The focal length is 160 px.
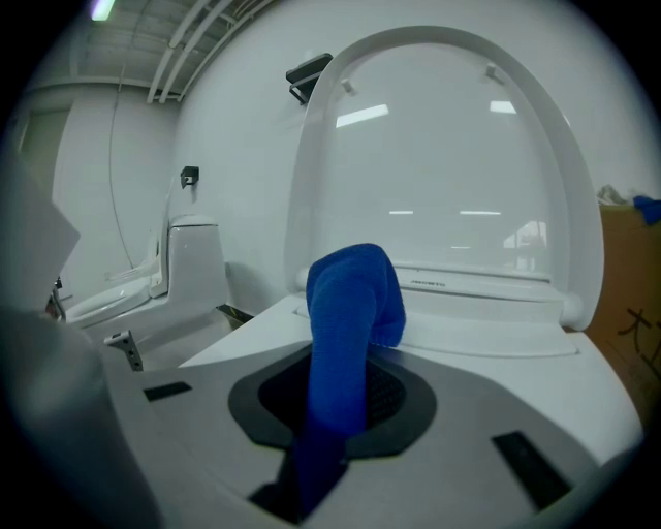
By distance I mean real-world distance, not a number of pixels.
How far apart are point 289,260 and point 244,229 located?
60.5cm

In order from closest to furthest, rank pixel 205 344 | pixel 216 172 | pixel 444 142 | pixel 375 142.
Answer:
1. pixel 444 142
2. pixel 375 142
3. pixel 205 344
4. pixel 216 172

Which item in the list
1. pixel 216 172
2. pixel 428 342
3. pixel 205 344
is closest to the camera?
pixel 428 342

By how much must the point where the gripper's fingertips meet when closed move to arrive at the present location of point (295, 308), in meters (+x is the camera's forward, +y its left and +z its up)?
(0.072, 0.038, 0.002)

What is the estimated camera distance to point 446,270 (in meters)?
0.160

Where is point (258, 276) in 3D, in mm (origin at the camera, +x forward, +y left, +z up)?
(688, 351, -52)

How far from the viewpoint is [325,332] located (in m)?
0.078

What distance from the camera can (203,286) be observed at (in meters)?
0.454

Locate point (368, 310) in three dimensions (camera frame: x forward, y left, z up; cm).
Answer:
(8.5, -2.0, -2.6)

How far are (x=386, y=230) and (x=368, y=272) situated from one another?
0.396 feet

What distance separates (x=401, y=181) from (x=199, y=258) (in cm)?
60.5

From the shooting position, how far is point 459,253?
0.154 metres

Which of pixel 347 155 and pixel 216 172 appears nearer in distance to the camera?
pixel 347 155

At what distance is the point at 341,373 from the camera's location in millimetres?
70

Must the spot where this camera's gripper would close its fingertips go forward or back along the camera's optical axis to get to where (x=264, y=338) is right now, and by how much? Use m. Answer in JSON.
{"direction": "forward", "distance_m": 0.027}

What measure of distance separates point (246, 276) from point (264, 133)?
0.669 meters

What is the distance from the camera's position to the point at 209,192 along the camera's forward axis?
31.12 inches

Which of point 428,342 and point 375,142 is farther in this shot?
point 375,142

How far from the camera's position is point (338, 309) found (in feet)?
0.266

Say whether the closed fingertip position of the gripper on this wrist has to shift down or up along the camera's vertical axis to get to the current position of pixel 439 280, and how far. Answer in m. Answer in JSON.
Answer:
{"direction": "up", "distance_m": 0.037}

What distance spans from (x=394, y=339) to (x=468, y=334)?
0.233ft

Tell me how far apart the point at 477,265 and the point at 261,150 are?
771 mm

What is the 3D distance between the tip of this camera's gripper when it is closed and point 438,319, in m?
0.112

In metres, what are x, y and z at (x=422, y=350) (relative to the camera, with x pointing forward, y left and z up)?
(0.106, -0.072, -0.069)

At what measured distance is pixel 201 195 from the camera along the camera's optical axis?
0.851 m

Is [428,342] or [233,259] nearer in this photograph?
[428,342]

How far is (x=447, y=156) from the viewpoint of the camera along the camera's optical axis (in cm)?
14.7
